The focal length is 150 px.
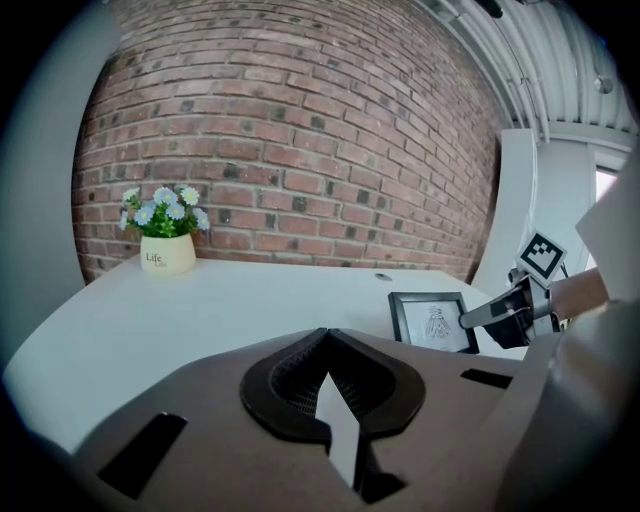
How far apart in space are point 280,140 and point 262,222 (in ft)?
0.72

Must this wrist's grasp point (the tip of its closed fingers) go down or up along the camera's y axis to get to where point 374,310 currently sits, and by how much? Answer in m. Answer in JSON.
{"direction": "down", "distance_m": 0.058}

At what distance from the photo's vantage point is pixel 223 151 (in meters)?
0.29

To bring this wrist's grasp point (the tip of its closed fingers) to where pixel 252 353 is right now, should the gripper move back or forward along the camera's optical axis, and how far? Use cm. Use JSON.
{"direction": "back", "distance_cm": 4.2}

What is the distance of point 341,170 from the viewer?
398 mm

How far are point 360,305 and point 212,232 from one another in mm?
405

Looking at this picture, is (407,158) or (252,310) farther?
(407,158)

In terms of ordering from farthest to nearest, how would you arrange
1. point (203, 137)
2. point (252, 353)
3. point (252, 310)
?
point (203, 137), point (252, 310), point (252, 353)

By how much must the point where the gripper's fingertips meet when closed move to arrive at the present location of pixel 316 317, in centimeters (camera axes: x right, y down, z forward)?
(-2.0, 5.0, 13.0)

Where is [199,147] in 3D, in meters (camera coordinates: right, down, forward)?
(-0.306, -0.267, 0.263)

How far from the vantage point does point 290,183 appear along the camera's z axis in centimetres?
37.1

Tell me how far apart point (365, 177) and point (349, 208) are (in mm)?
111

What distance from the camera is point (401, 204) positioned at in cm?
50.3

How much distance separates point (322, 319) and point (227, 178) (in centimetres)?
38.8

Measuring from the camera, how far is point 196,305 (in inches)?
7.62

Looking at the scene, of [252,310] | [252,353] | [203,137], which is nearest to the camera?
[252,353]

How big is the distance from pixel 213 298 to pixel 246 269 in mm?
129

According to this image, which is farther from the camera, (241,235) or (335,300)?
(241,235)

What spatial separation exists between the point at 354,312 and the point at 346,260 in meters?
0.25

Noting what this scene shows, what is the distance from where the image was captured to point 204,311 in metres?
0.19

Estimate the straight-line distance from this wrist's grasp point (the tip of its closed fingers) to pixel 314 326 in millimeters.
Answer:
126

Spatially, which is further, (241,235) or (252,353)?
(241,235)

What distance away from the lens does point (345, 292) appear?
0.33 meters

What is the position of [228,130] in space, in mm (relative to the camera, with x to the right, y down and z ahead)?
(-234, -308, 273)

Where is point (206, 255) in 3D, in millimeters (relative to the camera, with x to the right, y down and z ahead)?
(-322, 1, 356)

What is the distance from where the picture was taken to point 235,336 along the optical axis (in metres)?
0.17

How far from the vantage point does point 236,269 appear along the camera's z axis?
331mm
